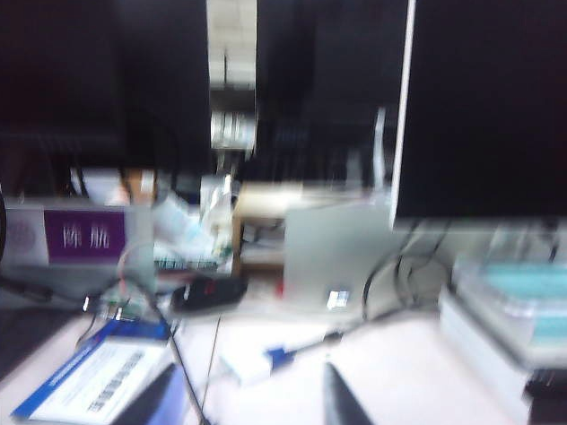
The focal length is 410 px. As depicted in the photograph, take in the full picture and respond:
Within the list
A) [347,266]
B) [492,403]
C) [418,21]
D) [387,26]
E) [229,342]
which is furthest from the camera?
[387,26]

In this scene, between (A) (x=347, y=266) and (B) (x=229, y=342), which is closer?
(B) (x=229, y=342)

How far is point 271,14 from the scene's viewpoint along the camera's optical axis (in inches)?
28.90

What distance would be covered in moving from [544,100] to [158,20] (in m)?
0.551

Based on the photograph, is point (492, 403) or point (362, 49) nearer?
point (492, 403)

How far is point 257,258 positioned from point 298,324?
13.6cm

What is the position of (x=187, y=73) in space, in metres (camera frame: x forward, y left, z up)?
(0.674, 0.158, 0.228)

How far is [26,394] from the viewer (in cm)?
42.7

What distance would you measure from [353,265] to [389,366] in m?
0.163

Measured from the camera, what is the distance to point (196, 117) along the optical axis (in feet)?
2.278

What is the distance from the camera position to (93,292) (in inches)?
23.32

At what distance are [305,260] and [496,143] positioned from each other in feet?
0.996

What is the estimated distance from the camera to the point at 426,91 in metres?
0.389

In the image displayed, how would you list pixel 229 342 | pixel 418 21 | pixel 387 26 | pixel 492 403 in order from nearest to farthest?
1. pixel 418 21
2. pixel 492 403
3. pixel 229 342
4. pixel 387 26

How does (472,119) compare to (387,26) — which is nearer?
(472,119)

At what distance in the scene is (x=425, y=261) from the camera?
1.976 ft

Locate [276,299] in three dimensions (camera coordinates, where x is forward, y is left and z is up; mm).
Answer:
(638, 11, -137)

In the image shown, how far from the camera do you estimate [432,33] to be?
0.376 metres

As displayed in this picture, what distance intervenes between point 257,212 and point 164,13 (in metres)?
0.342

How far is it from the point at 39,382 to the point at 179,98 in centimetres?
45.4

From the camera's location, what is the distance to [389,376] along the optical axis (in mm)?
469

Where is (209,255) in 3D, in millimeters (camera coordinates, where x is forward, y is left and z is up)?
(653, 118, -70)

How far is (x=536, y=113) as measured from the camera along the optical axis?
41.2cm
